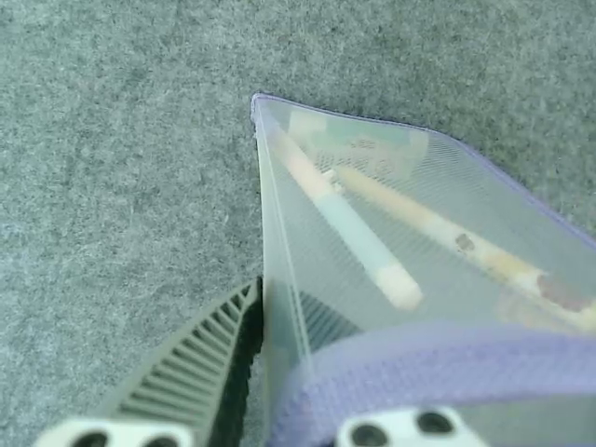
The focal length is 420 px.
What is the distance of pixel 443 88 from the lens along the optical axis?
0.246m

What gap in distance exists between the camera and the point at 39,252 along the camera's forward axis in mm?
222

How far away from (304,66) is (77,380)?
8.30 inches

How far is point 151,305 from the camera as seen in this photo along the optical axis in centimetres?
23.7

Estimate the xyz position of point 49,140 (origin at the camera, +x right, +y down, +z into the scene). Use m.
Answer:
(-0.121, -0.040, 0.214)

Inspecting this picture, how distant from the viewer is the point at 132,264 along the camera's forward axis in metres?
0.232

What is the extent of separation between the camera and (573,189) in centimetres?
26.8

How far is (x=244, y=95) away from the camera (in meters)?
0.223

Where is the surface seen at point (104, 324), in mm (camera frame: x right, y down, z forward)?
(-102, 57, 233)

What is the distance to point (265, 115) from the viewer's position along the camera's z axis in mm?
229

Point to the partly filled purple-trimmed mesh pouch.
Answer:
(400, 233)

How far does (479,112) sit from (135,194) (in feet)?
0.657

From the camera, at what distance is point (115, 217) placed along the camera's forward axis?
0.741 feet

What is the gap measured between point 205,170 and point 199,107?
33mm

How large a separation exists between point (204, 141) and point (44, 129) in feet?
0.257
